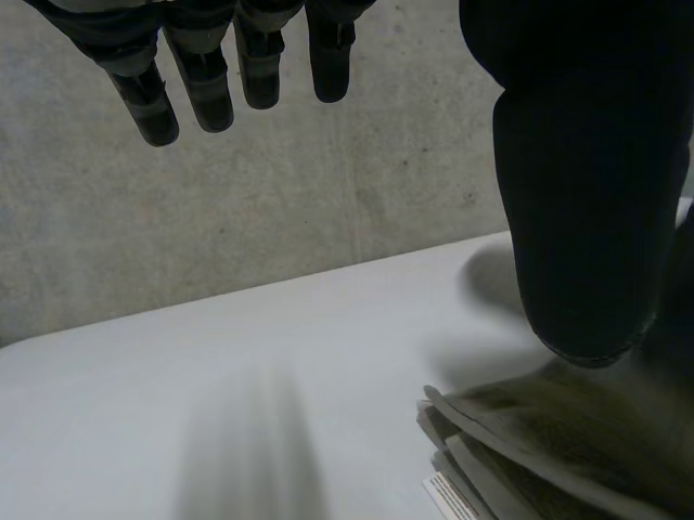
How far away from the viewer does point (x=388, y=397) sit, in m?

Approximately 0.363 m.

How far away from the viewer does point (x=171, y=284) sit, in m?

Approximately 0.656 m.

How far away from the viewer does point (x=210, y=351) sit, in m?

Approximately 0.492 m.

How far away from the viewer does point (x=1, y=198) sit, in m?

Approximately 0.569 m.

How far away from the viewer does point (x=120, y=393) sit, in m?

Approximately 0.433 m.

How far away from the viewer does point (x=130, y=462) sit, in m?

Approximately 0.331 m.

